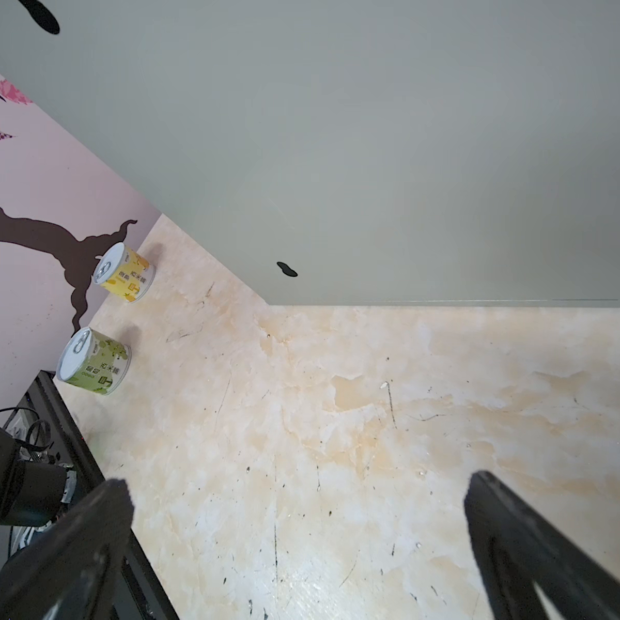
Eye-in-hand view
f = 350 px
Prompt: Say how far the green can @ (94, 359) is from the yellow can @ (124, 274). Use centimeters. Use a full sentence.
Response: As the crow flies, the green can @ (94, 359) to the yellow can @ (124, 274) is 14.0 centimeters.

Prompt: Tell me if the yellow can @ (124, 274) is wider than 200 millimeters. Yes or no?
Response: no

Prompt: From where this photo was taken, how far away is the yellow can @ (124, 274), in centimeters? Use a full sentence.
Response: The z-distance from the camera to the yellow can @ (124, 274) is 55.4 centimeters.

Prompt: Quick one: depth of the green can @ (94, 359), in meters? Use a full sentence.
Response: Looking through the camera, the green can @ (94, 359) is about 0.471 meters away.

